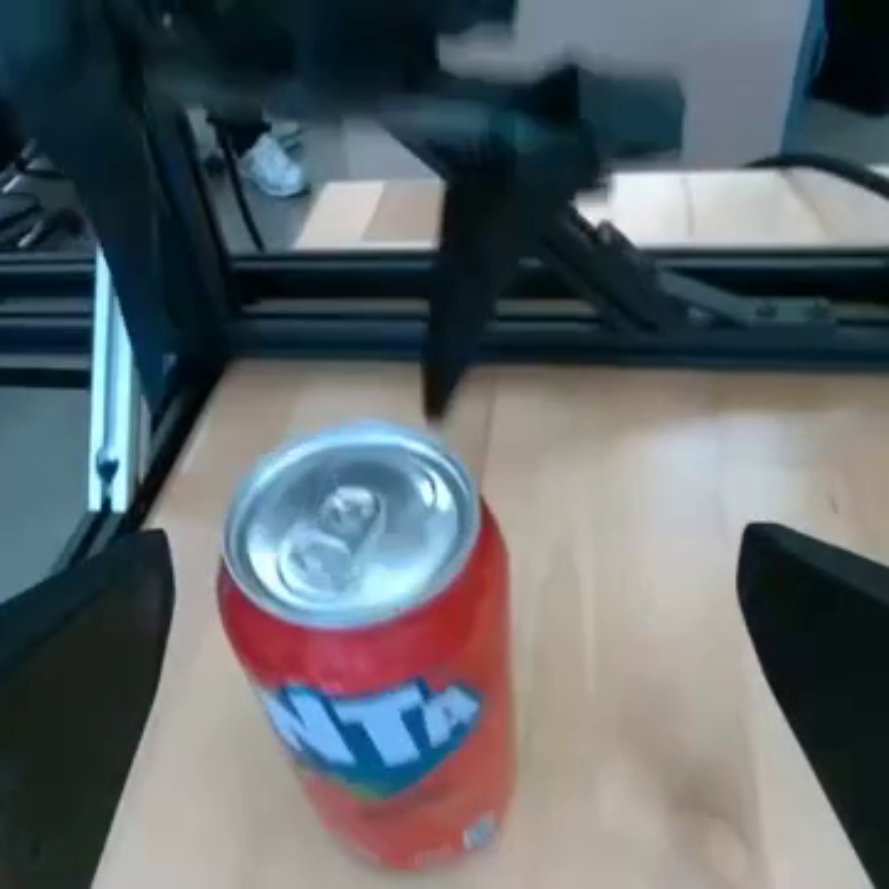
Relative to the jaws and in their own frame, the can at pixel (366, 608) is 1.3 cm to the left, 2.3 cm down and 2.9 cm forward.
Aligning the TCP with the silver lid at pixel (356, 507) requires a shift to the left.
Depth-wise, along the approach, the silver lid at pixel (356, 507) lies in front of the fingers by 4.7 cm.
